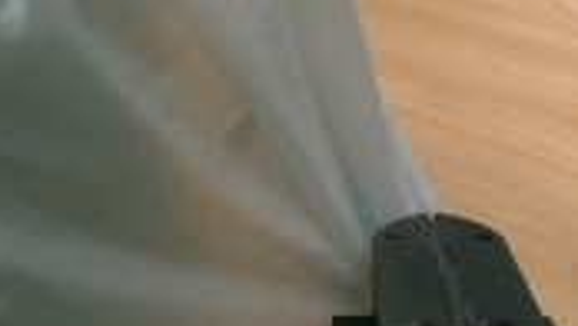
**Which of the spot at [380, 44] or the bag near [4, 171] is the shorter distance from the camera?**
The bag near [4, 171]

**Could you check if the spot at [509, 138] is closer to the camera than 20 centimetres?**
No

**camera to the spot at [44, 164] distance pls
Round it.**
14 centimetres

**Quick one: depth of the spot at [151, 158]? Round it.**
14 centimetres

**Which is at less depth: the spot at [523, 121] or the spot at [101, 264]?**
The spot at [101, 264]

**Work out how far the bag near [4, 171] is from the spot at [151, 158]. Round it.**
3 centimetres

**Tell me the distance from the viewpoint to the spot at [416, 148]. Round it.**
34 centimetres

